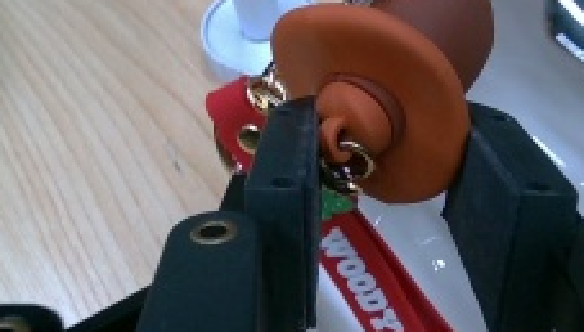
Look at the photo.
**Need depth of point (304, 173) from the camera. [cm] Roughly is fine.**
8

**Need depth of point (425, 19) from the camera. [cm] Roughly is fine.**
9

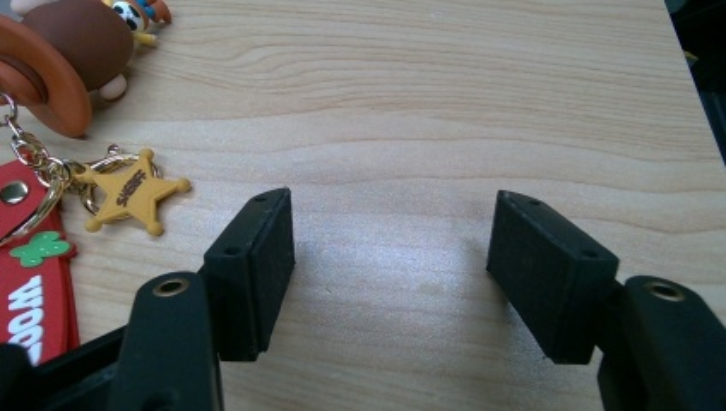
**Need depth of the yellow sheriff star at (130, 190) from the camera. [cm] Roughly is fine.**
11

**Need depth of point (648, 108) from the camera. [cm] Roughly is fine.**
14

